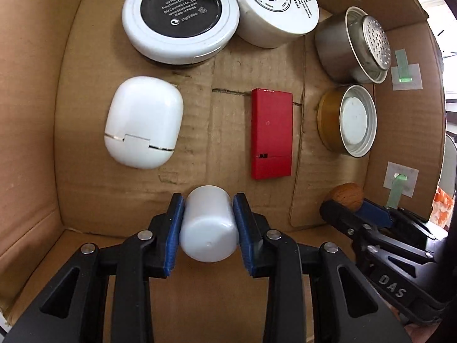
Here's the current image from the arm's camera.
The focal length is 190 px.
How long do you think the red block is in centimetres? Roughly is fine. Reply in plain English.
I'd guess 7 centimeters.

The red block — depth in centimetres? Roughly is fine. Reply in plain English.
It's about 14 centimeters away.

